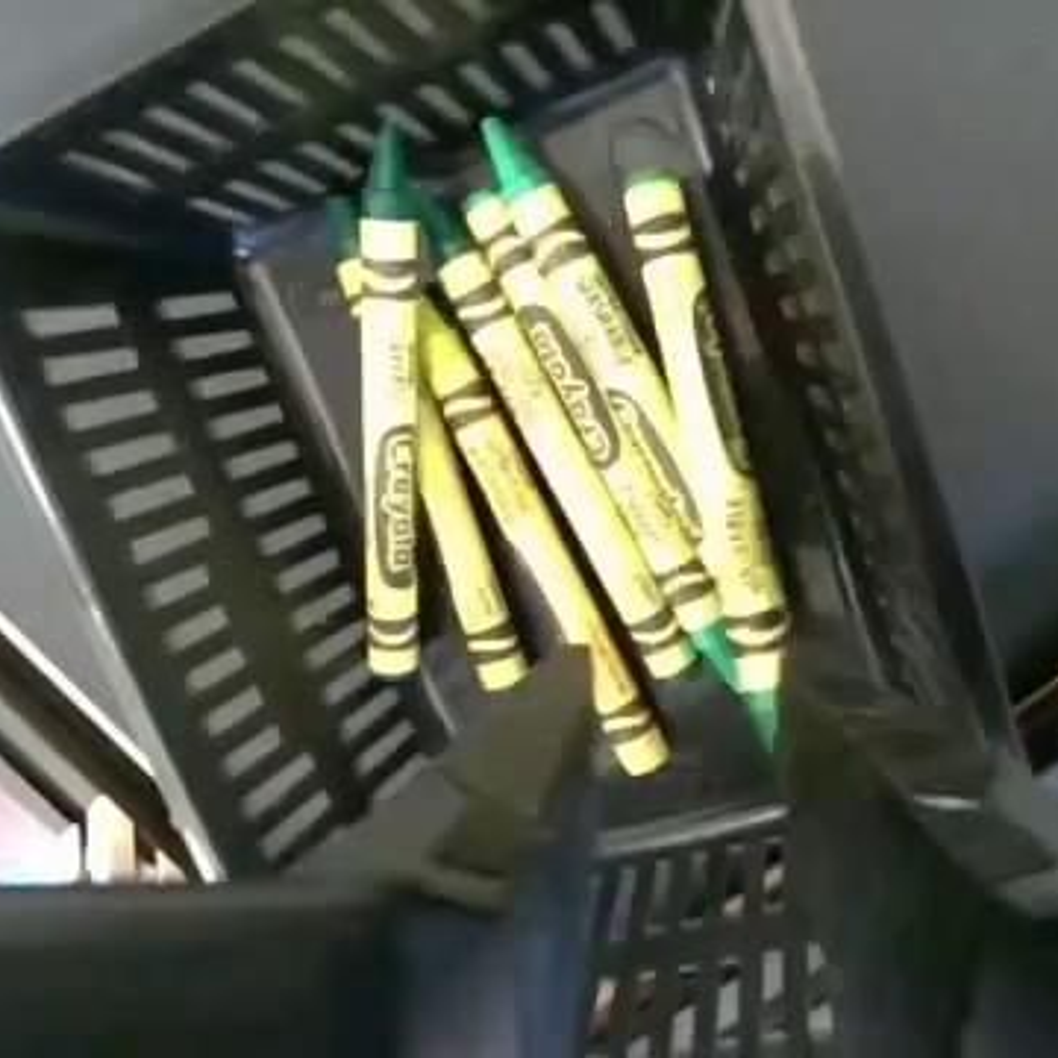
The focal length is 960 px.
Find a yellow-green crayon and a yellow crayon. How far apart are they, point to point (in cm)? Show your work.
Yellow-green crayon: at (389, 230), depth ≈ 14.2 cm
Yellow crayon: at (721, 483), depth ≈ 14.6 cm
Gap in the image plane ≈ 6.2 cm
Depth gap = 14.6 − 14.2 = 0.4 cm
Straight-line distance = √(gap in the image plane² + depth gap²) = √(6.2² + 0.4²) = 6.2 cm
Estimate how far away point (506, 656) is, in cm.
16.4
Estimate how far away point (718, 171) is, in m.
0.145
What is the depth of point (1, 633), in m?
0.208
